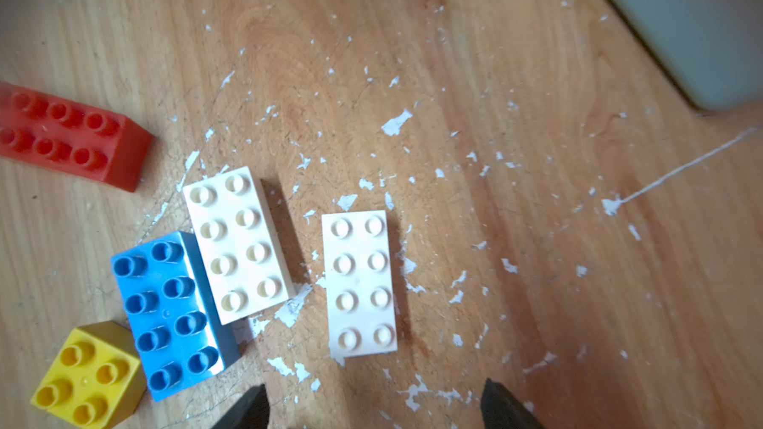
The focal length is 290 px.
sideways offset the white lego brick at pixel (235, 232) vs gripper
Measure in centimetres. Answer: 7.0 centimetres left.
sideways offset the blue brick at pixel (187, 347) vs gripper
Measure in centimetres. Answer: 8.8 centimetres left.
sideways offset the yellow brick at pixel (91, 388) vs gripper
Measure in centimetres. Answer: 12.4 centimetres left.
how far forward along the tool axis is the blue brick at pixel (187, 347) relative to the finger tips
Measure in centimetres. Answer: Approximately 3.4 centimetres.
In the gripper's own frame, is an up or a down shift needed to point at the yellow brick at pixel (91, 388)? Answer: Down.
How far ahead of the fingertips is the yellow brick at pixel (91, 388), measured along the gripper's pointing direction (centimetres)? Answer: Approximately 2.0 centimetres.
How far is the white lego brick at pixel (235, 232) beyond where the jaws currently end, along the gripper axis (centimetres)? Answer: Approximately 6.4 centimetres.
